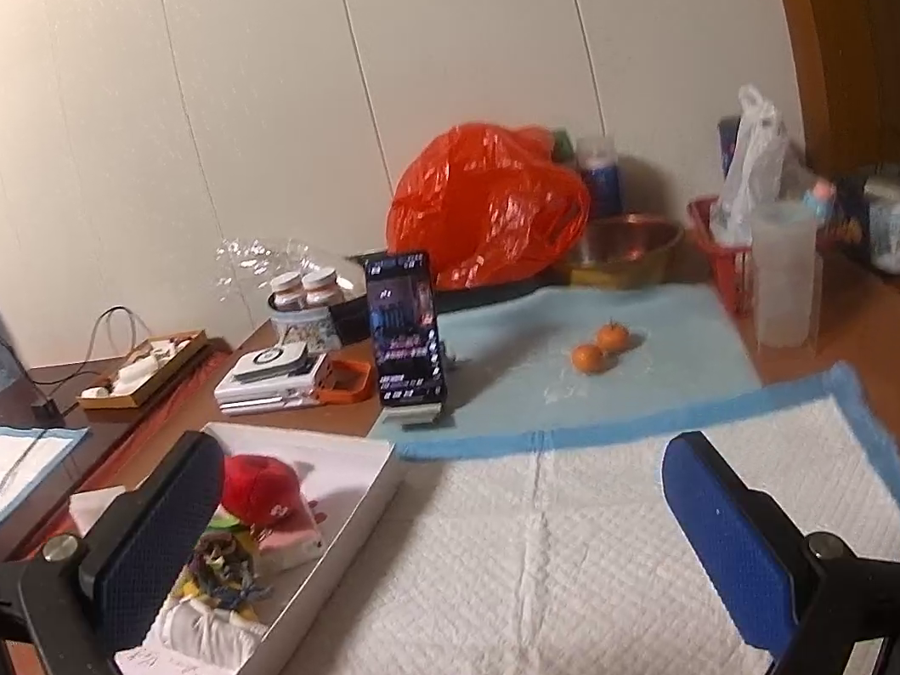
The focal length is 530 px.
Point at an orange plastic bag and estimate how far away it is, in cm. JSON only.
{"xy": [483, 200], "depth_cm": 69.3}
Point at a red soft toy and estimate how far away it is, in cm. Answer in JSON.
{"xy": [262, 491], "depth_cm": 35.2}
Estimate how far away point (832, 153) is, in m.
0.677
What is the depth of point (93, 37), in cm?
91.5
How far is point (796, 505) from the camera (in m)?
0.288
